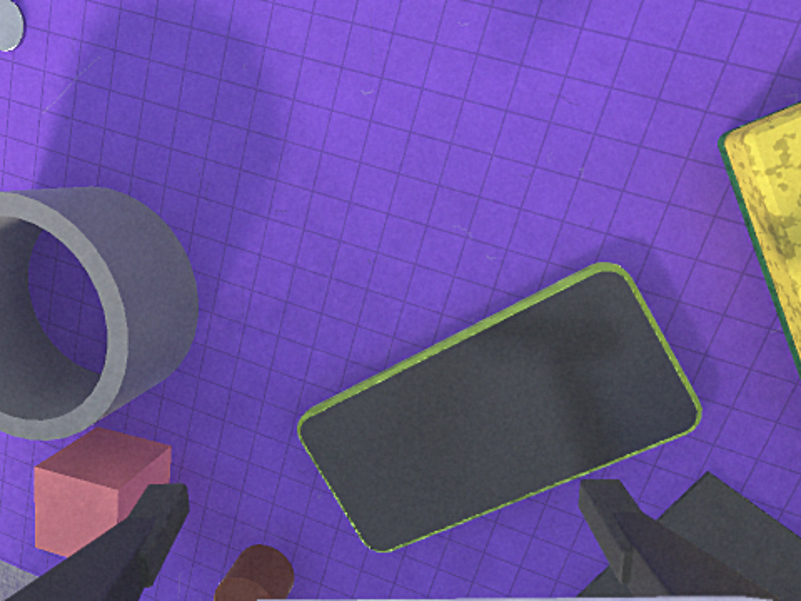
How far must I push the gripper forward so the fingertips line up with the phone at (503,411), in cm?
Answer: ~6.0cm
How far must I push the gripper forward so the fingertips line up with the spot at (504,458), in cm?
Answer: ~5.9cm
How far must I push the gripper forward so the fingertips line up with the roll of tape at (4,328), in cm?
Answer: ~9.7cm
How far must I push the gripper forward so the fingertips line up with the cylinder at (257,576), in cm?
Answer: ~6.5cm
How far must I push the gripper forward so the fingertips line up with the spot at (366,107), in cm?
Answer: ~8.5cm
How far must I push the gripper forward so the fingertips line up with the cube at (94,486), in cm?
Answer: ~6.3cm
